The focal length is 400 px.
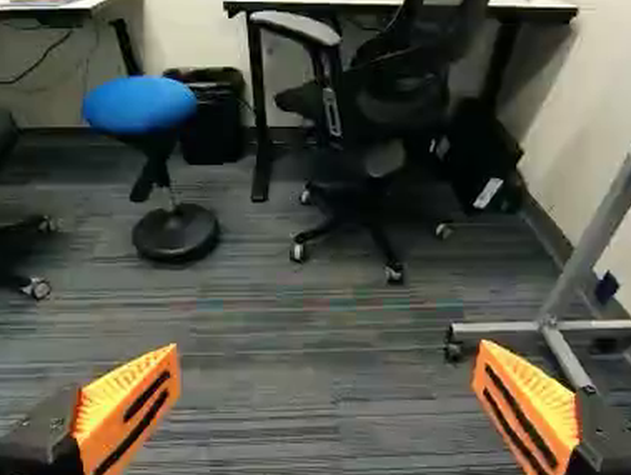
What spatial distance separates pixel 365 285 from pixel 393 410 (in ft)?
1.543

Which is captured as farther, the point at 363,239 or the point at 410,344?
the point at 363,239

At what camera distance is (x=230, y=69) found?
6.646 feet

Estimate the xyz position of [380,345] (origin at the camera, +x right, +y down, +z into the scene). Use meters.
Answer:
(0.196, 0.329, 1.188)

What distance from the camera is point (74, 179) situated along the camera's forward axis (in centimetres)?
195.7

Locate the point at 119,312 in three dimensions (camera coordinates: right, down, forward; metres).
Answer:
(-0.641, 0.244, 1.276)

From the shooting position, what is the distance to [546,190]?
1.602m

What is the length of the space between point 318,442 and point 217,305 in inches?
22.16

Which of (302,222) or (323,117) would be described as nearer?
(323,117)

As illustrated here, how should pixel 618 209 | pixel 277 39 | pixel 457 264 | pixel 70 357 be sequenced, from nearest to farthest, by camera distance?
pixel 618 209 → pixel 70 357 → pixel 457 264 → pixel 277 39

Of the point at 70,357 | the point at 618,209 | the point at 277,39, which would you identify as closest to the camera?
the point at 618,209

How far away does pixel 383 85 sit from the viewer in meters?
1.138

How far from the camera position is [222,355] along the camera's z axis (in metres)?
1.151

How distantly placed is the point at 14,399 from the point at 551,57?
2152 millimetres

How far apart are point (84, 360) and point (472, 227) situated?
150.0 cm

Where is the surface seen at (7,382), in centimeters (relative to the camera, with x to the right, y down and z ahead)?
(-85.5, 40.1, 106.7)

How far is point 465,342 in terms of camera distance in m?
1.150

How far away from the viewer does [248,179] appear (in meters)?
1.982

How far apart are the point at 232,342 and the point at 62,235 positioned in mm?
928

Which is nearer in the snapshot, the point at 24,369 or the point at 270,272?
the point at 24,369

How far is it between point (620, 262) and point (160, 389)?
145.7cm

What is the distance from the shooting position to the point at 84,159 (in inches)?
83.50

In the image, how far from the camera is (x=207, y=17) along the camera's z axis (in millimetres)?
1896
